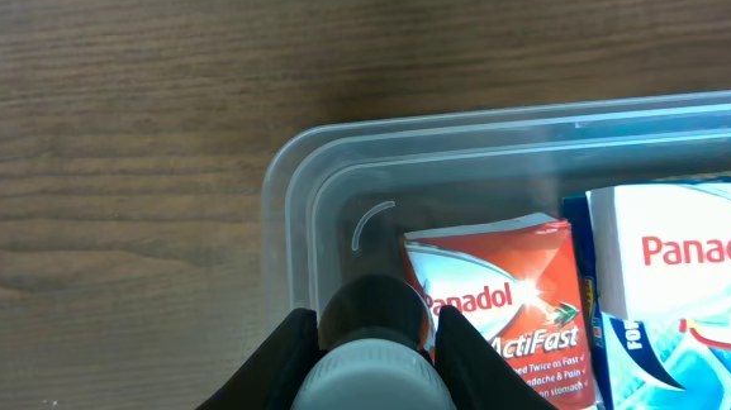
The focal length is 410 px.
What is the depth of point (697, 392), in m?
0.169
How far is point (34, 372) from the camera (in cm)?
20.1
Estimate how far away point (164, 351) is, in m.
0.202
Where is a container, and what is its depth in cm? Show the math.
Location: (369, 181)
Edges: (262, 239), (686, 95)
Size in the image = √((686 − 262)² + (239 − 95)²) = 448 px
Physical size ≈ 23.4 cm
Depth = focal length × physical size / size in the image = 410 × 23.4 / 448 = 21.4 cm
